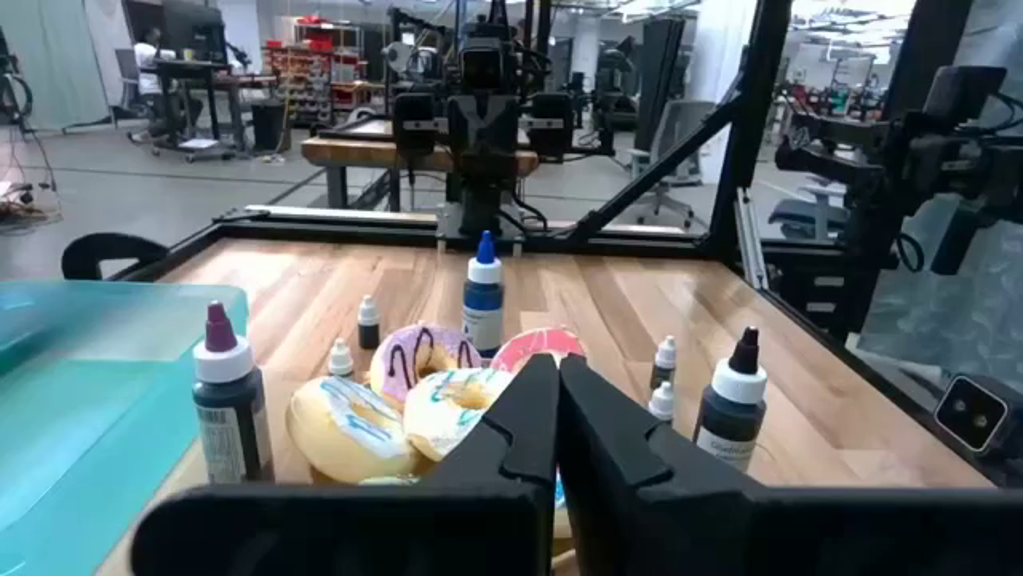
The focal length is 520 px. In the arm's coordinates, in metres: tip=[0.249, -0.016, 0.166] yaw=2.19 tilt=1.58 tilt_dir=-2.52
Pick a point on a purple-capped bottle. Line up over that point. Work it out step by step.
Purple-capped bottle: pixel (229, 397)
Where the gripper would land: below the picture
Error right in the picture ~ -0.162 m
Error up in the picture ~ 0.146 m
Picture right, in the arm's axes = (cos(yaw), sin(yaw)) = (cos(2.19), sin(2.19)) = (-0.580, 0.814)
Picture up, in the arm's axes = (-sin(yaw), cos(yaw)) = (-0.814, -0.580)
Move = error right * picture right + error up * picture up = -0.162 * (-0.580, 0.814) + 0.146 * (-0.814, -0.580) = (-0.025, -0.217) m
Goal = tip + move = (0.249, -0.016) + (-0.025, -0.217) = (0.224, -0.233) m
Distance to move = sqrt((-0.025)**2 + (-0.217)**2) = 0.218 m
Lined up before moving (within 0.02 m)? 0.218 >= 0.02, so no
